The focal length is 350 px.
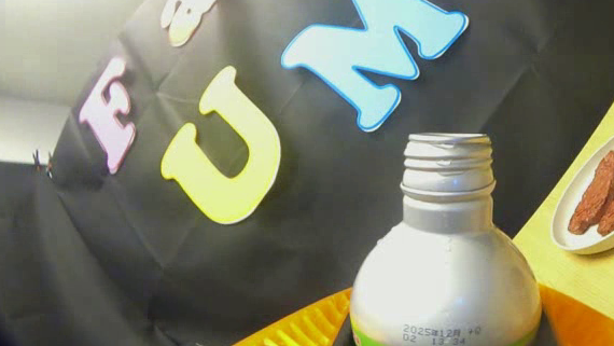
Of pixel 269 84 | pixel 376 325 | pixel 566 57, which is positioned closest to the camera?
pixel 376 325

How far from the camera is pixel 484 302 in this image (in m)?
0.082

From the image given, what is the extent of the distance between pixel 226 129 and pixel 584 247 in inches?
27.39

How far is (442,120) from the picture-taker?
59.0 cm

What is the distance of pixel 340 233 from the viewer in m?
0.659

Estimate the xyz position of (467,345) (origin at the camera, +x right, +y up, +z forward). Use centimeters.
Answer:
(3.8, -5.6, 7.9)

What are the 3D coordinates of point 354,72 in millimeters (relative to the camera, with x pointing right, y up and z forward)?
(82, 220, 654)

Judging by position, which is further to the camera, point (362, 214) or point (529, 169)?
point (362, 214)

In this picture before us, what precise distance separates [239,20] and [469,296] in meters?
0.850

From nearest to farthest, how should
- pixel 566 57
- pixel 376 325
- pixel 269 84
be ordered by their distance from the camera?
1. pixel 376 325
2. pixel 566 57
3. pixel 269 84

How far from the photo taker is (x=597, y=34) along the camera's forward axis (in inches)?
18.58

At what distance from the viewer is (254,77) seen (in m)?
0.740

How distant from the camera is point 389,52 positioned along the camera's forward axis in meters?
0.630

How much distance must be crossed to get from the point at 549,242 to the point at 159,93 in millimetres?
917

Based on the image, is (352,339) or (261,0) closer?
(352,339)

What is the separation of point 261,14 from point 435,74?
0.442m

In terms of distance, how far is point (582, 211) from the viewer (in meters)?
0.271

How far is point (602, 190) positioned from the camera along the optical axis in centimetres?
25.7

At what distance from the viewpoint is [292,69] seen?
0.706 meters

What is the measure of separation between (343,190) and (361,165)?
0.207 feet

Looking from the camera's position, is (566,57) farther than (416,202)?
Yes

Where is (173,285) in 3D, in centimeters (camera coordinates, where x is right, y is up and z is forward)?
(-36.7, -31.7, 82.2)

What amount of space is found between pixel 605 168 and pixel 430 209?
330mm
